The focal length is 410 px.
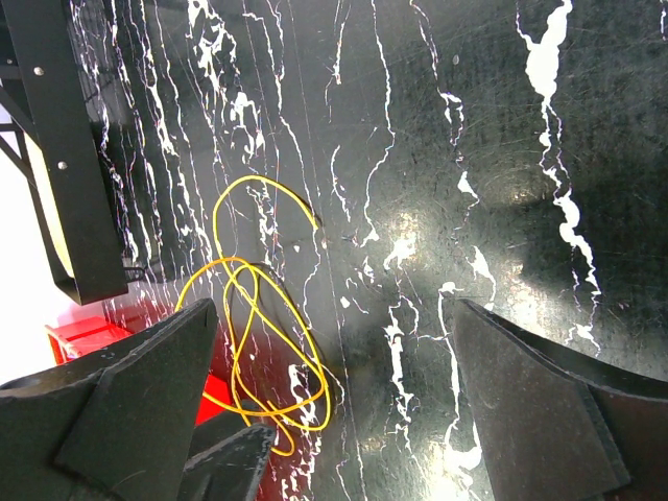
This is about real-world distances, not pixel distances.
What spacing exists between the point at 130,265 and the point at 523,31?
0.50m

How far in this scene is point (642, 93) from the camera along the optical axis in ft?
0.40

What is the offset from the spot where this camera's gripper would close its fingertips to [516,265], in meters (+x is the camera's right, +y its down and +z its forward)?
(0.072, -0.015, 0.011)

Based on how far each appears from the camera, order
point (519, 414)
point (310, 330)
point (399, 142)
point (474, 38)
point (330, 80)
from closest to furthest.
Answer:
point (519, 414) → point (474, 38) → point (399, 142) → point (330, 80) → point (310, 330)

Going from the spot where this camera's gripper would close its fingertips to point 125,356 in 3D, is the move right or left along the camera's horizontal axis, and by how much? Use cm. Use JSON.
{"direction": "left", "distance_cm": 4.6}

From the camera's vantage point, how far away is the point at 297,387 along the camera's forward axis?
296 mm

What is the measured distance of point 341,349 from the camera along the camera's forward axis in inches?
9.85

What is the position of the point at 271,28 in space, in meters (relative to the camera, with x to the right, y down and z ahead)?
(-0.038, -0.128, 0.230)

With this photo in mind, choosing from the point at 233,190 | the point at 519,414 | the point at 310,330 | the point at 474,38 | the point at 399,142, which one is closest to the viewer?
the point at 519,414

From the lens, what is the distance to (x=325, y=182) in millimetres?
228

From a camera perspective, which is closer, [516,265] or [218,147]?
[516,265]

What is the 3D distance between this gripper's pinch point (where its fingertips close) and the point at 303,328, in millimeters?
131

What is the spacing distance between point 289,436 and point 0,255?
23.86 inches

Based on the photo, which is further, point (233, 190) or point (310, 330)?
point (233, 190)

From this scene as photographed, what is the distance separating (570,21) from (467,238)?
0.273ft

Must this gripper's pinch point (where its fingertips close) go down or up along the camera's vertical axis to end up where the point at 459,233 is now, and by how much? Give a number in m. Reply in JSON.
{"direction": "up", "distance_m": 0.029}

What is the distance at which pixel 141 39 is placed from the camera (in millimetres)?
351

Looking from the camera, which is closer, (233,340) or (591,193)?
(591,193)

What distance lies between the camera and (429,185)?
0.593 feet

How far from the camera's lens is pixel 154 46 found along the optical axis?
0.34m

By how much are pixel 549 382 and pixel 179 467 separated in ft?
0.33

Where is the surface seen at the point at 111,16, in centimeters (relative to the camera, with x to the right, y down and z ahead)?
(-21.7, -22.9, 38.7)

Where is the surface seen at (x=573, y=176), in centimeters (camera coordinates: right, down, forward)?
(8.1, -2.7, 13.9)

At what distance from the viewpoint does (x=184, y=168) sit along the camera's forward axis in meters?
0.35

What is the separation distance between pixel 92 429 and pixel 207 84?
0.27 meters

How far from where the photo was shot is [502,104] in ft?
0.49

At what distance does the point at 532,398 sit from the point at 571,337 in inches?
3.05
